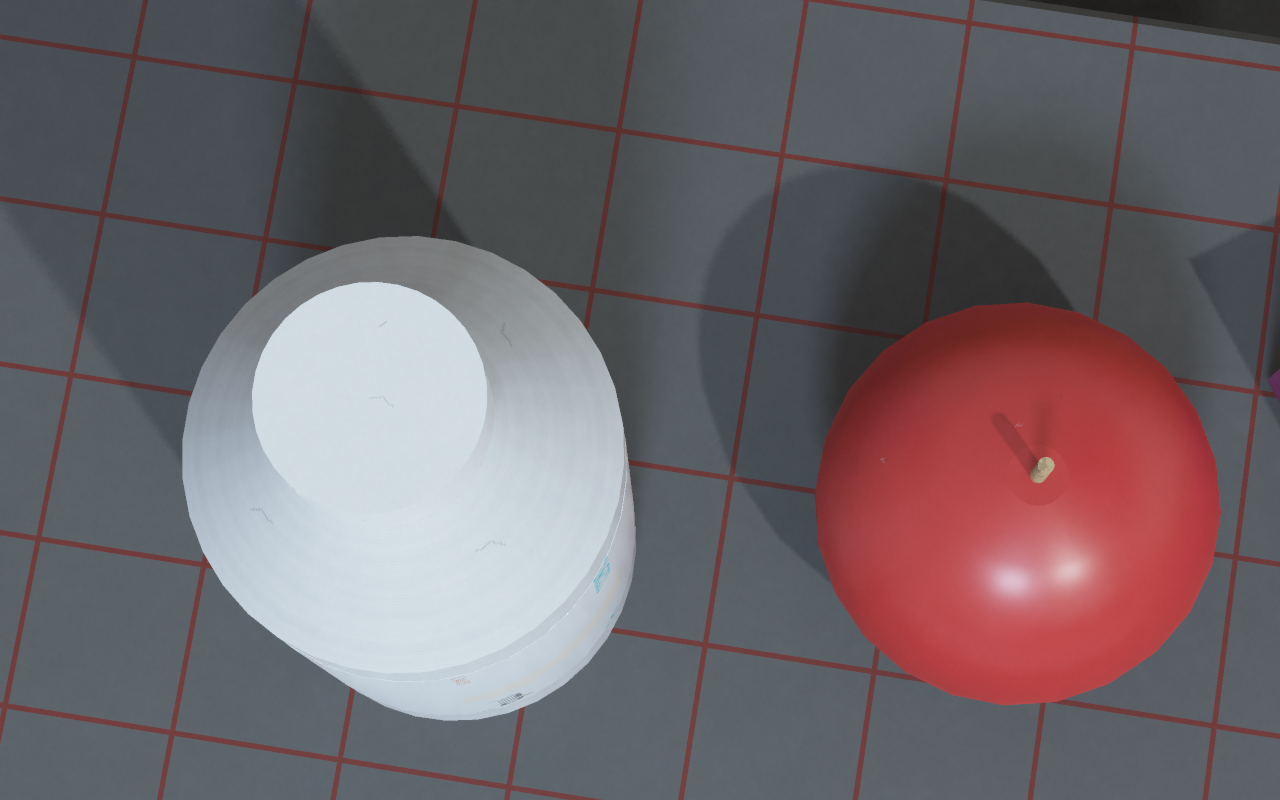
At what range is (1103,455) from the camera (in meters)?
0.445

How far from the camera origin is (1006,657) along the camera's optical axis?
0.451 m

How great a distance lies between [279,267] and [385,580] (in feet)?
0.459

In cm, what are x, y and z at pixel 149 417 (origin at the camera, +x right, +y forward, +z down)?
(-8.7, 50.9, 0.3)

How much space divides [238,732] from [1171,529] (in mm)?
166

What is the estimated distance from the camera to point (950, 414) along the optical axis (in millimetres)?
449

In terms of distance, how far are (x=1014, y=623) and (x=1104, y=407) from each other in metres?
0.037

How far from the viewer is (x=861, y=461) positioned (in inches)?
17.94

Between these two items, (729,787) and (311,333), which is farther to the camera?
(729,787)

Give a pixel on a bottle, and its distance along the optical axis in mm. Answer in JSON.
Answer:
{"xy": [416, 476], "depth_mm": 362}

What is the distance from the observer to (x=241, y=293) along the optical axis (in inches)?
20.21

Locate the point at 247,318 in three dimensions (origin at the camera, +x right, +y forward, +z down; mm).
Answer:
(-56, 406, -12)

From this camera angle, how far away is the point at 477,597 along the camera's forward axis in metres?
0.392

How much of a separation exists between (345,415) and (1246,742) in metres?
0.203

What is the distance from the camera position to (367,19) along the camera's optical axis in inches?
20.55

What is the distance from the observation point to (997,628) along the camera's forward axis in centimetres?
44.8

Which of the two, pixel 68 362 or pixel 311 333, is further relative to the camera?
pixel 68 362

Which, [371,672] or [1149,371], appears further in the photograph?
[1149,371]
